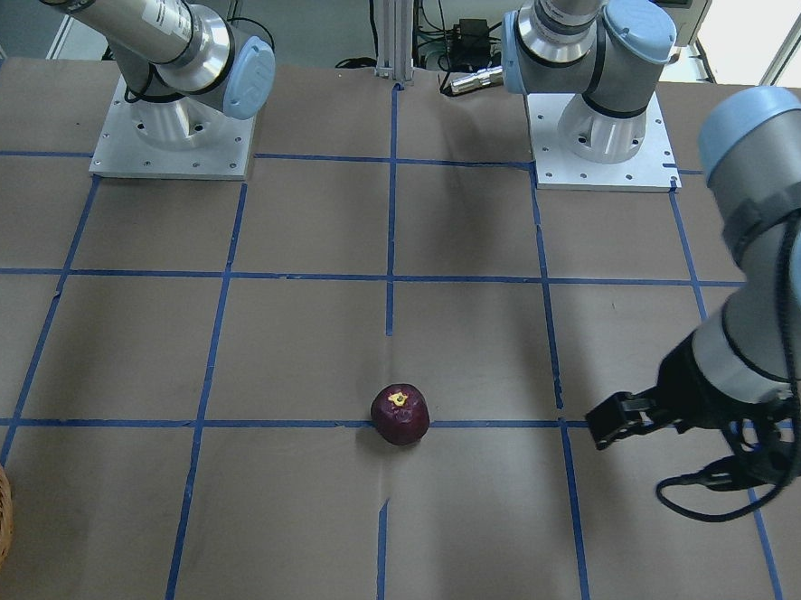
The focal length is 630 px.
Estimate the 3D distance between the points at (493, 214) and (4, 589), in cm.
83.0
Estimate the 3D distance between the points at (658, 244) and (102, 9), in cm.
83.0
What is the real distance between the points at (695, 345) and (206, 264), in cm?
74.6
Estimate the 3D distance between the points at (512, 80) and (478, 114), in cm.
20.4
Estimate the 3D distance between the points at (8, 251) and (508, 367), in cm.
77.3
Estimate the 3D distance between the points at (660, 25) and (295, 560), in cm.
90.0
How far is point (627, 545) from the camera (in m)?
0.791
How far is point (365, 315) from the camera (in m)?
0.936
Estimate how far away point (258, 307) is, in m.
0.938
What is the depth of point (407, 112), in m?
1.152
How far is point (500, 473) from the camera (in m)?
0.827
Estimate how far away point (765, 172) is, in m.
0.414
